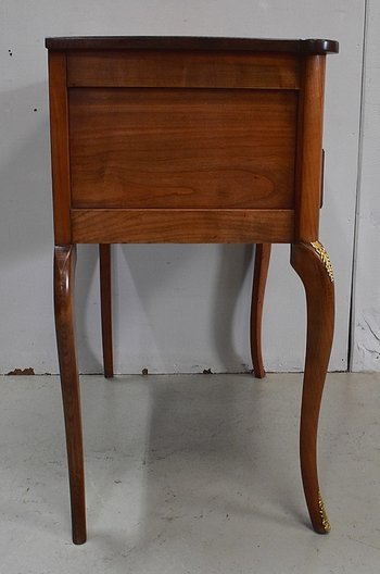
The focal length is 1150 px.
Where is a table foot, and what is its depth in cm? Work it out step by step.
Pixel: (70, 384)
Edges: (61, 247), (80, 543)
Apparent size = √((80 - 61)² + (543 - 247)²) = 297 px
Actual size ≈ 48.3 cm
Distance from the camera = focal length · actual size / apparent size = 1150 · 48.3 / 297 = 187.0 cm
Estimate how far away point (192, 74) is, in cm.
181.5
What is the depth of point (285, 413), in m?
2.418
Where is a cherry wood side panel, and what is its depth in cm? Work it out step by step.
Pixel: (182, 70)
Edges: (67, 67), (298, 72)
Apparent size = √((298 - 67)² + (72 - 67)²) = 231 px
Actual size ≈ 36.2 cm
Distance from the camera = focal length · actual size / apparent size = 1150 · 36.2 / 231 = 180.2 cm
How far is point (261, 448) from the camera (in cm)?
224.0
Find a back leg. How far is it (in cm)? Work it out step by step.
Pixel: (258, 306)
Edges: (255, 376), (262, 244)
Apparent size = √((262 - 255)² + (376 - 244)²) = 132 px
Actual size ≈ 29.6 cm
Distance from the camera = focal length · actual size / apparent size = 1150 · 29.6 / 132 = 257.9 cm
